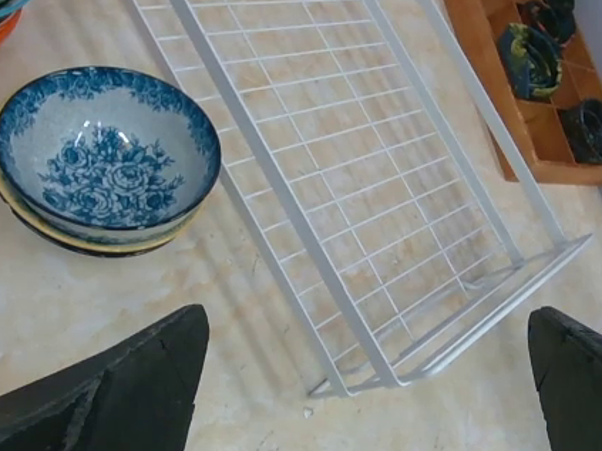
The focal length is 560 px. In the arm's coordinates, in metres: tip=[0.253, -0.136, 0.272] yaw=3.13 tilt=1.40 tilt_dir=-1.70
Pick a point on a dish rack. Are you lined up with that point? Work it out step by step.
Dish rack: at (387, 245)
Where the gripper would land if lowered vertically: (135, 445)
Offset right in the image: about 0.194 m
Offset up in the image: about 0.200 m
Image right, in the arm's axes = (cos(yaw), sin(yaw)) = (cos(3.13), sin(3.13)) = (-1.000, 0.012)
Image up, in the arm's axes = (-sin(yaw), cos(yaw)) = (-0.012, -1.000)
Move = offset right * image right + offset up * image up = 0.194 * (-1.000, 0.012) + 0.200 * (-0.012, -1.000) = (-0.196, -0.198) m
Target = tip + move = (0.253, -0.136) + (-0.196, -0.198) = (0.057, -0.334) m
Length of the move = sqrt((-0.196)^2 + (-0.198)^2) = 0.279 m
Lined up (within 0.02 m)? 0.279 >= 0.02, so no
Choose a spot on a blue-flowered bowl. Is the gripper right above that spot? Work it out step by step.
Blue-flowered bowl: at (108, 152)
Where the gripper would land if lowered vertically: (135, 445)
Offset right in the image: about -0.062 m
Offset up in the image: about 0.167 m
Image right, in the arm's axes = (cos(yaw), sin(yaw)) = (cos(3.13), sin(3.13)) = (-1.000, 0.012)
Image up, in the arm's axes = (-sin(yaw), cos(yaw)) = (-0.012, -1.000)
Move = offset right * image right + offset up * image up = -0.062 * (-1.000, 0.012) + 0.167 * (-0.012, -1.000) = (0.060, -0.168) m
Target = tip + move = (0.253, -0.136) + (0.060, -0.168) = (0.313, -0.304) m
Length of the move = sqrt(0.060^2 + (-0.168)^2) = 0.178 m
Lined up (within 0.02 m)? 0.178 >= 0.02, so no
